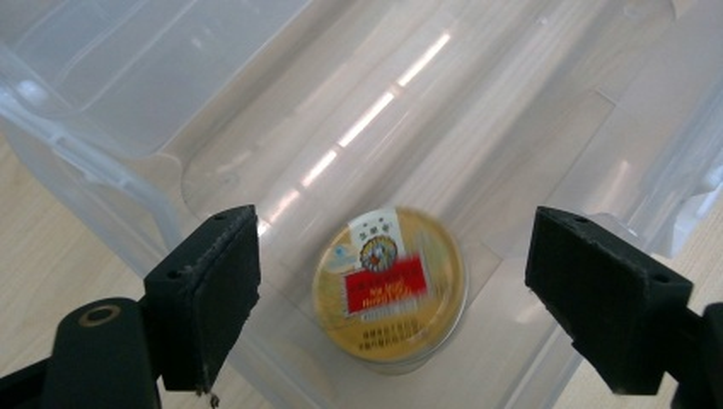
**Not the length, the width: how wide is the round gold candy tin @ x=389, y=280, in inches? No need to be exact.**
3 in

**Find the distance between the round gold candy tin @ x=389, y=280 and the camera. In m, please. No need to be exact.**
0.18 m

